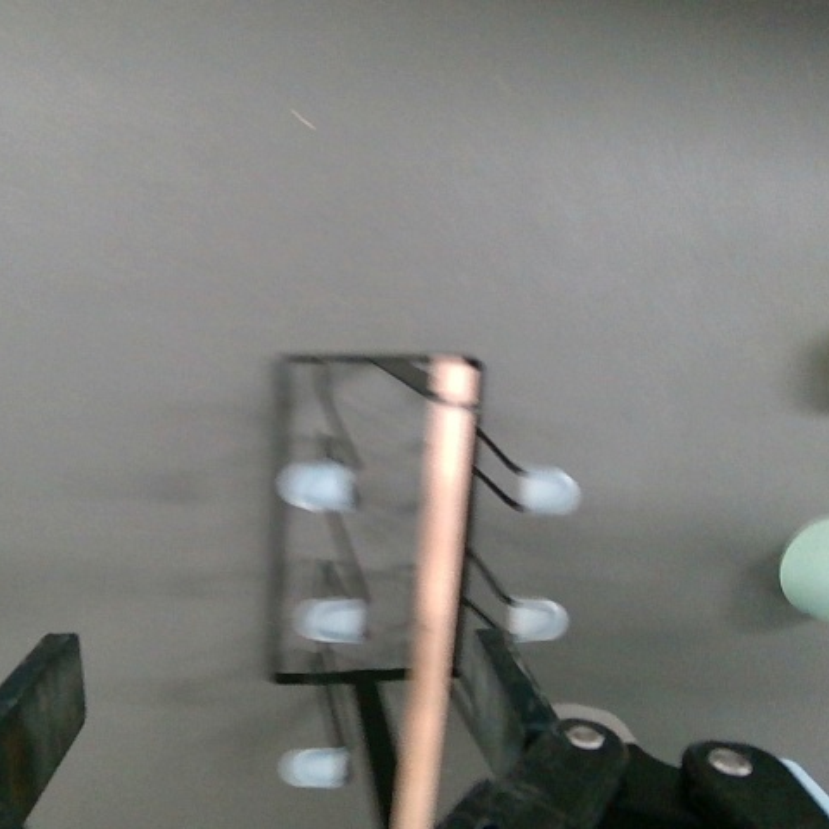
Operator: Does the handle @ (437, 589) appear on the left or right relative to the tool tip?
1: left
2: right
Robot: 2: right
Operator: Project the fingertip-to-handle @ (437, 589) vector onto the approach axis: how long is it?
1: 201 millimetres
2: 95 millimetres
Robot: 2: 95 millimetres
